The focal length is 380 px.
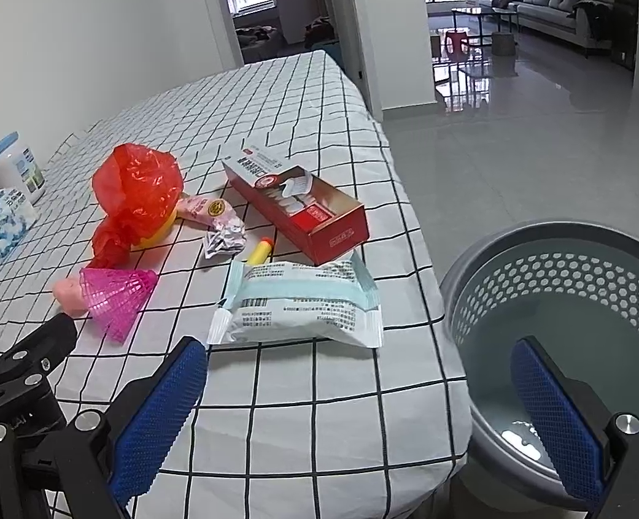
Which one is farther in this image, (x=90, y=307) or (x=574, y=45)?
(x=574, y=45)

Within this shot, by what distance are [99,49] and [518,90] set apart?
277.4cm

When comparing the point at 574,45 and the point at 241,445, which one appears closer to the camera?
the point at 241,445

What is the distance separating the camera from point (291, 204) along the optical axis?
315mm

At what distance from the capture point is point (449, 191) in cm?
160.5

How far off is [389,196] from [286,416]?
23.0cm

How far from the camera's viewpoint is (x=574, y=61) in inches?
115.37

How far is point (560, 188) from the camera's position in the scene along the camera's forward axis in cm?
146.2

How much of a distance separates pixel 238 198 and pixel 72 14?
120.8 centimetres

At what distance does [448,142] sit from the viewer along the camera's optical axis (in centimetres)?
195.8

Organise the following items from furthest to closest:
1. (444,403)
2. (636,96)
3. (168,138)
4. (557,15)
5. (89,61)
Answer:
(557,15) → (636,96) → (89,61) → (168,138) → (444,403)

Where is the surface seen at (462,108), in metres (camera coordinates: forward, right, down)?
(2.278, 0.953, -1.026)

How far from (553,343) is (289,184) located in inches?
13.74

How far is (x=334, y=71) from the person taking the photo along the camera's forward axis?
77.8 cm

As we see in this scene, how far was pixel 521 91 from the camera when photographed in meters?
2.399

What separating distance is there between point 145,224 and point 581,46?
4.611 meters

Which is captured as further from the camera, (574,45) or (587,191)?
(574,45)

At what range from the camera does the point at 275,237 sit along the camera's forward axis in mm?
347

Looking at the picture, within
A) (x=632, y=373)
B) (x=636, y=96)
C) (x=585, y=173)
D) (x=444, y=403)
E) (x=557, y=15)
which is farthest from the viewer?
(x=557, y=15)

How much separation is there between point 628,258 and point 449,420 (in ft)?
0.857

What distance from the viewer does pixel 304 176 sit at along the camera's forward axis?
13.73 inches

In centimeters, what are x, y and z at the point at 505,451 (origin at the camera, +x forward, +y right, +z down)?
(18.0, 10.5, 11.4)

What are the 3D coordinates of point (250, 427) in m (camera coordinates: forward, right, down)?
(0.210, -0.043, 0.101)
